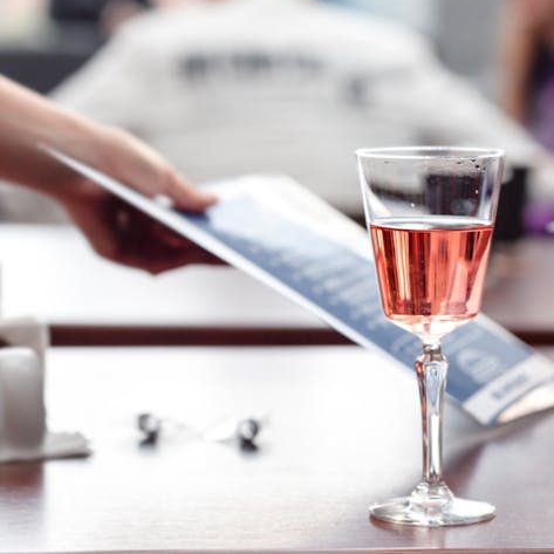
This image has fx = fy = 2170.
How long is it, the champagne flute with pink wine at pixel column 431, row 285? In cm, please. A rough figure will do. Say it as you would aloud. Nineteen centimetres
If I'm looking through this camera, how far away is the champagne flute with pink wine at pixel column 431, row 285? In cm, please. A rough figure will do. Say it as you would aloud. One hundred eleven centimetres
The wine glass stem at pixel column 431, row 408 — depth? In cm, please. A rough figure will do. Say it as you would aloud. One hundred twelve centimetres
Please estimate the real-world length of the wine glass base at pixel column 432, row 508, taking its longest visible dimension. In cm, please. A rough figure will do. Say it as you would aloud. Seven centimetres
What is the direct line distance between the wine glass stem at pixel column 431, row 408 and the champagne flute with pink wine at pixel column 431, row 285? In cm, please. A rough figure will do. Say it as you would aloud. Six centimetres
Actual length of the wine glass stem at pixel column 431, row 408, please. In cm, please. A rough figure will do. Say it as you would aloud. Seven centimetres
